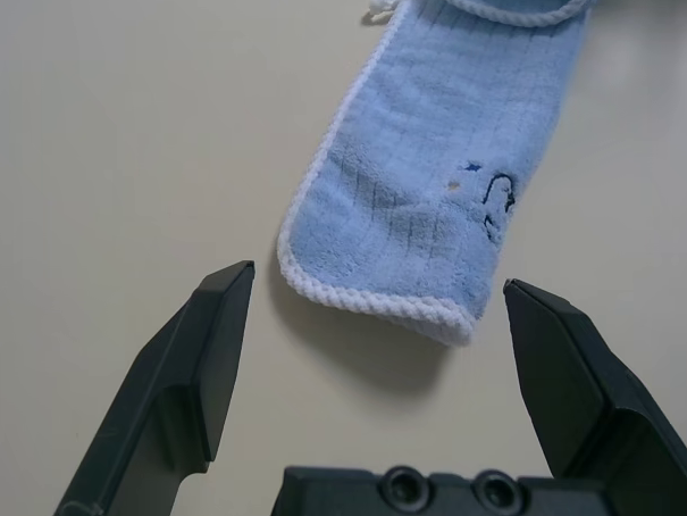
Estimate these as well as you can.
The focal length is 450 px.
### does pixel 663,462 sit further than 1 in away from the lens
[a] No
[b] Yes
b

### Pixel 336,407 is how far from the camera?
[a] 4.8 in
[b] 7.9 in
b

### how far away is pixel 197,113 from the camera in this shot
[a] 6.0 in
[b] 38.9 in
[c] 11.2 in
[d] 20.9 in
c

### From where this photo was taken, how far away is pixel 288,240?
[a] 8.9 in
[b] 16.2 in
a

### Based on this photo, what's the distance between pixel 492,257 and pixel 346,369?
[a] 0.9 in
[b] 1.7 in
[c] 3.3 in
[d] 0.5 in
c

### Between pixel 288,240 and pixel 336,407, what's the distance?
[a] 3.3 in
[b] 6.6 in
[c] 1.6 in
a

